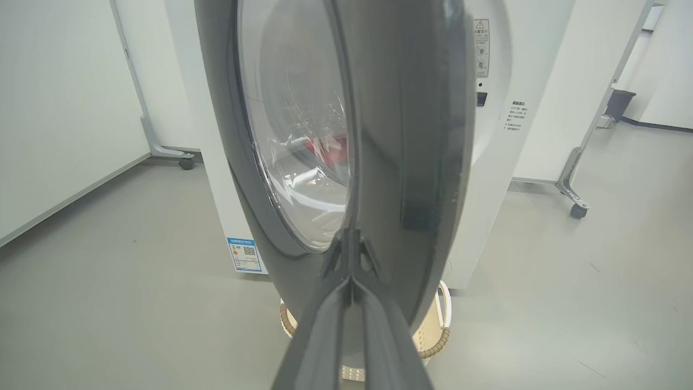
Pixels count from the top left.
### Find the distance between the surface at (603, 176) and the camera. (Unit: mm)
1373

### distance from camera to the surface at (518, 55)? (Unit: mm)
361

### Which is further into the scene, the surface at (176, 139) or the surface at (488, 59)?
surface at (176, 139)

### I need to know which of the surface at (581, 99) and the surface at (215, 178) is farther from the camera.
surface at (581, 99)

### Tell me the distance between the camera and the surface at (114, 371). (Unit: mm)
457

